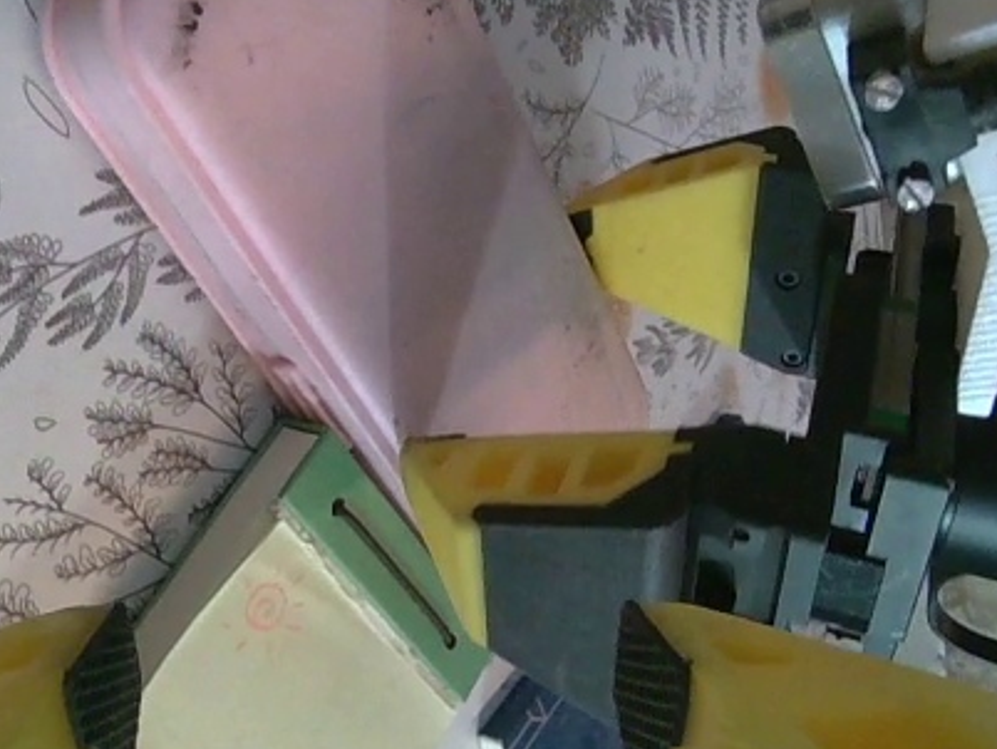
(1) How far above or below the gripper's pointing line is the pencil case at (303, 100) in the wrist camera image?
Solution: 24 millimetres up
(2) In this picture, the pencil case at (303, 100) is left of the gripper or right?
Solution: left
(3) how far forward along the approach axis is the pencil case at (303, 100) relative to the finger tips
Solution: about 116 millimetres
